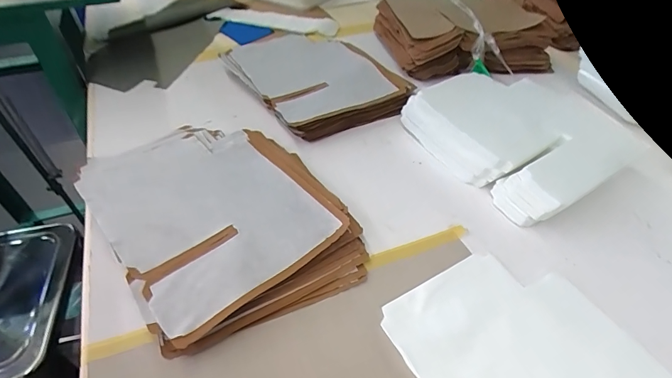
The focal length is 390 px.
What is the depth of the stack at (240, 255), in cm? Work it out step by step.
Opposite edges: (134, 299), (347, 207)
True span ≈ 24.9 cm
Span in pixels = √((347 − 134)² + (299 − 207)²) = 232 px
Depth = focal length × true span ÷ span in pixels = 390 × 24.9 ÷ 232 = 41.9 cm
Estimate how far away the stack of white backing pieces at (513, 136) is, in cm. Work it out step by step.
Opposite edges: (401, 117), (641, 150)
True span ≈ 31.5 cm
Span in pixels = √((641 − 401)² + (150 − 117)²) = 242 px
Depth = focal length × true span ÷ span in pixels = 390 × 31.5 ÷ 242 = 50.8 cm
